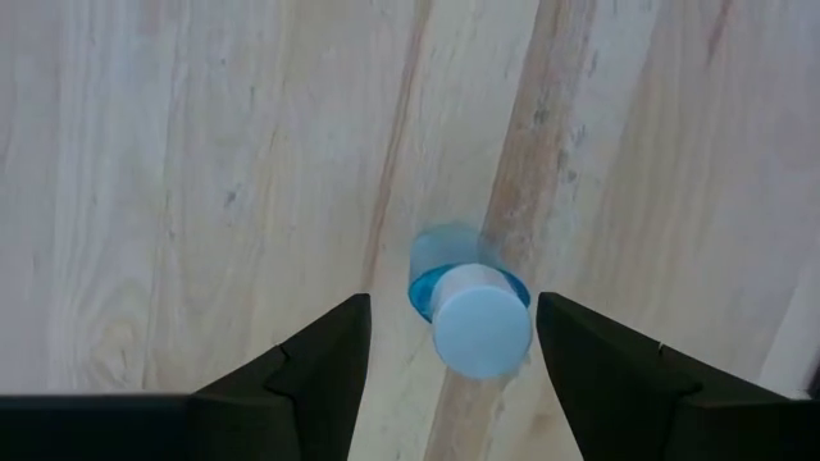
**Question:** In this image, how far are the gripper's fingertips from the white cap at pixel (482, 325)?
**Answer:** 1.6 cm

